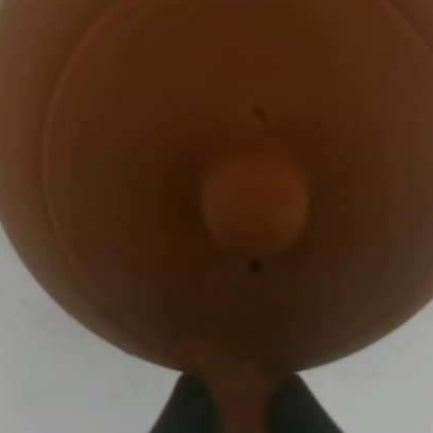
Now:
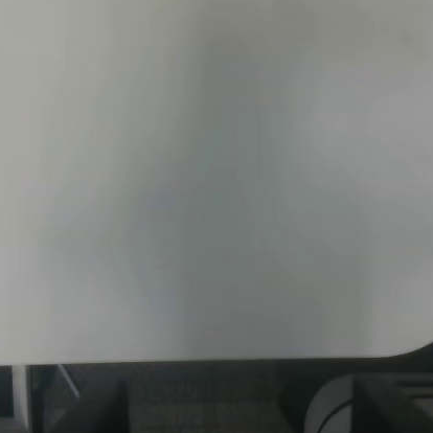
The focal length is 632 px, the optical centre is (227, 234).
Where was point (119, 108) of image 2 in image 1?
out of view
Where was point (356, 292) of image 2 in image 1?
out of view
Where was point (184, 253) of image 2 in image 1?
out of view
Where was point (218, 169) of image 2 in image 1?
out of view
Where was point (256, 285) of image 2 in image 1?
out of view
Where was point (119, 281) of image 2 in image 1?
out of view
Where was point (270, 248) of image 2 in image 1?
out of view
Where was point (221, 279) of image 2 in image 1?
out of view
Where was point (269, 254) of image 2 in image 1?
out of view
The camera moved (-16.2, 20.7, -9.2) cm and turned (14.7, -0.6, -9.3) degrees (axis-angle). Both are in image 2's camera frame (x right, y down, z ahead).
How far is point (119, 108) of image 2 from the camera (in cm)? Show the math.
In image 1: out of view, so can't triangulate
Depth by eye ≈ 28.1 cm
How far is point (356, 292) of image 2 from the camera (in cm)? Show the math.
In image 1: out of view, so can't triangulate
Depth by eye ≈ 28.1 cm
